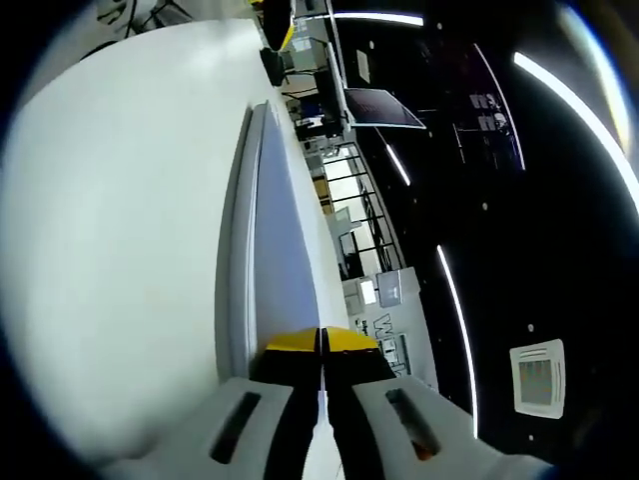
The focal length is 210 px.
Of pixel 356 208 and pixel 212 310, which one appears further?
pixel 356 208

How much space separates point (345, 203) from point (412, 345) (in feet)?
13.943

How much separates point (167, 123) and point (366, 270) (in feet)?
18.094

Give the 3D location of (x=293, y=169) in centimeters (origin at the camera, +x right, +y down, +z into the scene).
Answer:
(-5.5, -13.6, 40.5)

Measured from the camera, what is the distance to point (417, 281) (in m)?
5.090

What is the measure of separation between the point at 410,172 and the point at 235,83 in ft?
14.996

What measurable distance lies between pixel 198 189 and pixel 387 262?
5.560 metres

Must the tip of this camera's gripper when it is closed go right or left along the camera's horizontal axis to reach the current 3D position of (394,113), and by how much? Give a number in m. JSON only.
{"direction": "right", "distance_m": 0.226}

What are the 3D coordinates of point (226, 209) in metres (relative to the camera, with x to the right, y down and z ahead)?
(-0.057, -0.017, 0.118)

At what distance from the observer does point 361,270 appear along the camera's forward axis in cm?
528.0

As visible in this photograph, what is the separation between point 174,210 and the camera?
0.071 metres

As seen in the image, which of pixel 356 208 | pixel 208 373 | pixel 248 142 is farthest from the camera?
pixel 356 208

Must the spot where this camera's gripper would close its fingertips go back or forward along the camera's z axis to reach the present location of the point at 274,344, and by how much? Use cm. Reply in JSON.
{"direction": "back", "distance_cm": 3.9}

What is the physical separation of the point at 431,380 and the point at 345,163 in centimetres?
642.6

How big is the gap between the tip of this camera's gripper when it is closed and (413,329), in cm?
556.2

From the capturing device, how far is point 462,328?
2.775 m

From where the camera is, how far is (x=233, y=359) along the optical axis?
0.078 meters

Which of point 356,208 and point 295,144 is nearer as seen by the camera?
point 295,144

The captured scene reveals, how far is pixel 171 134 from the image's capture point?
0.070 m

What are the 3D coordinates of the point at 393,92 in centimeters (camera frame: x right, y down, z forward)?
(161.3, -317.6, 362.0)

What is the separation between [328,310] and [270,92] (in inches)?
18.64

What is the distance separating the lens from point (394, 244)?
5310 mm

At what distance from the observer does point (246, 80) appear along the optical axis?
190 millimetres

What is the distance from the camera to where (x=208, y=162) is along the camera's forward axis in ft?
0.338

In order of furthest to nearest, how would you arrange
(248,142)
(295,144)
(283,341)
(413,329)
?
(413,329)
(295,144)
(248,142)
(283,341)

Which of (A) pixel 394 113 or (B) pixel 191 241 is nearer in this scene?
(B) pixel 191 241

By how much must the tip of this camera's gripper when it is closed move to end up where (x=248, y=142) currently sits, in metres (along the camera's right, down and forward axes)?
(-0.070, -0.132, 0.023)
